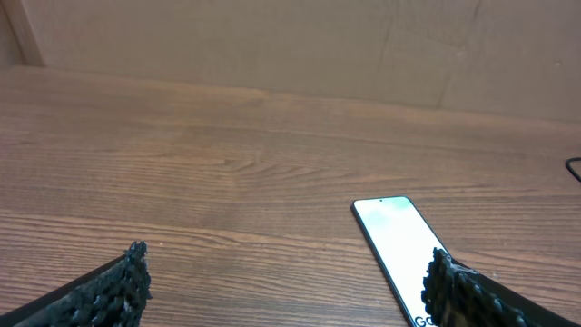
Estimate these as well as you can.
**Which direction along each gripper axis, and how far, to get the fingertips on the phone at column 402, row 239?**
117 mm to the right, 134 mm down and 171 mm forward

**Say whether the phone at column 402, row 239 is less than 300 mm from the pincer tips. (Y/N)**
Y

